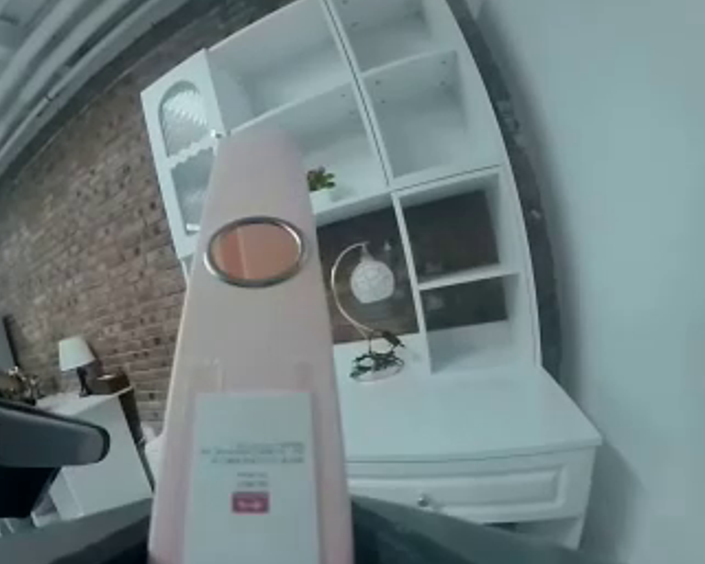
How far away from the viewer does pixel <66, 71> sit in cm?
121.4
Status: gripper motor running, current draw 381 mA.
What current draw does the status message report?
381 mA
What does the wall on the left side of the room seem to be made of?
It seems to be made of brick.
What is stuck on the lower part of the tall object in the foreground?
A white label with printed text
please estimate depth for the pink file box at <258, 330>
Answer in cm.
9.0
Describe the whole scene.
A tall pale pink object with a metal-rimmed oval opening and a white label is held up close to the camera. Behind it is a white desk with a shelving unit, holding a curved lamp and a small green plant. A brick wall and another lamp are on the left, and a plain pale wall is on the right.
